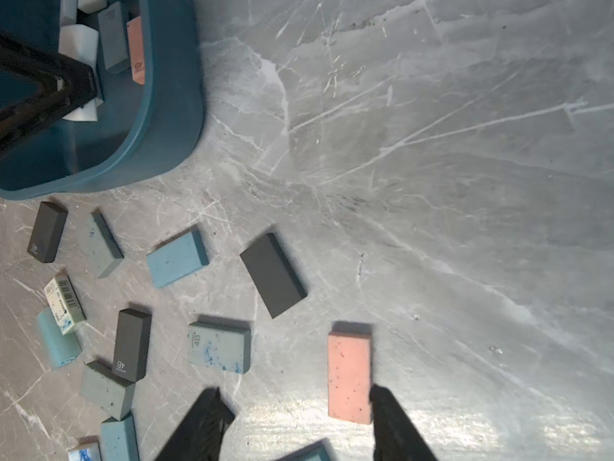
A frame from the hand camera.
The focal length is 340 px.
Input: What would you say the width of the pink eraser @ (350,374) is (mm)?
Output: about 25 mm
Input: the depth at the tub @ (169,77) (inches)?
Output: about 7.8 in
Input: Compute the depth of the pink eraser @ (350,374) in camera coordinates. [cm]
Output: about 19.3 cm
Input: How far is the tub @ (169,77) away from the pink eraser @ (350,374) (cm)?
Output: about 19.1 cm
